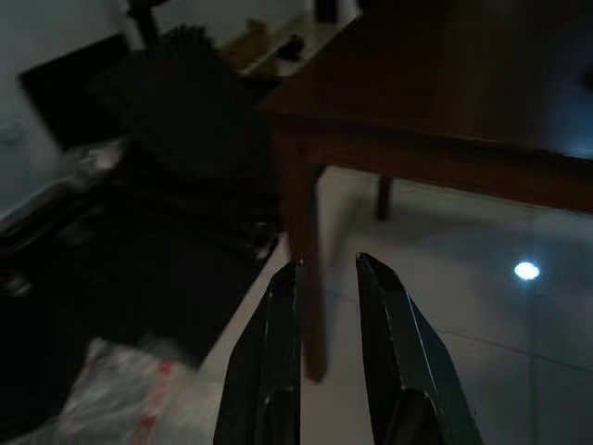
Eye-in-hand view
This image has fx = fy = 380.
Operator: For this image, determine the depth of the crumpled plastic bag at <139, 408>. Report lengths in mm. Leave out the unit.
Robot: 808
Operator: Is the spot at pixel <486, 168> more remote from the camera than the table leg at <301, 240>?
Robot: no
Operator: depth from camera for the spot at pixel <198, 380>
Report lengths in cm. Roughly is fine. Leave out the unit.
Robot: 86
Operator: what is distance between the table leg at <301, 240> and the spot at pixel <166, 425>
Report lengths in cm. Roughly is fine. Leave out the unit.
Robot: 54
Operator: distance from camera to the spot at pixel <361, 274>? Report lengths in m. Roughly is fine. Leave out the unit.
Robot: 0.10
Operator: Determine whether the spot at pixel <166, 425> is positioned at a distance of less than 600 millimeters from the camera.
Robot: no
